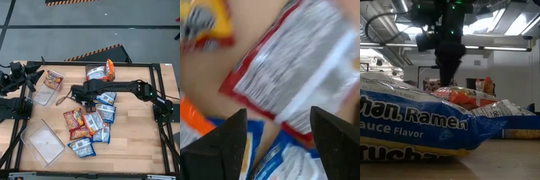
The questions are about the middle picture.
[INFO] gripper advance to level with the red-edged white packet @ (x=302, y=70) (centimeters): 9
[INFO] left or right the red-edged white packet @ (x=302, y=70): right
